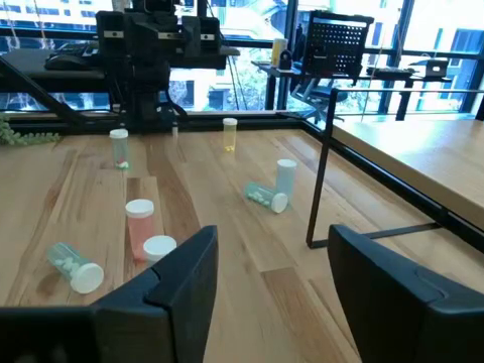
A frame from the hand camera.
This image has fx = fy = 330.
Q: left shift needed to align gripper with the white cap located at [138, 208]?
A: Yes.
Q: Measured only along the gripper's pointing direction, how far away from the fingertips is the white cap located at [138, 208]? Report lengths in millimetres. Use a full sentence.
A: The forward distance from the fingertips along the gripper's axis to the white cap located at [138, 208] is 188 mm.
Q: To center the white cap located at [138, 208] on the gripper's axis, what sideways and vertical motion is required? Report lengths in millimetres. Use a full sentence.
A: To line the gripper up with the white cap located at [138, 208] in its own frame, it should move 116 mm left and 78 mm down.
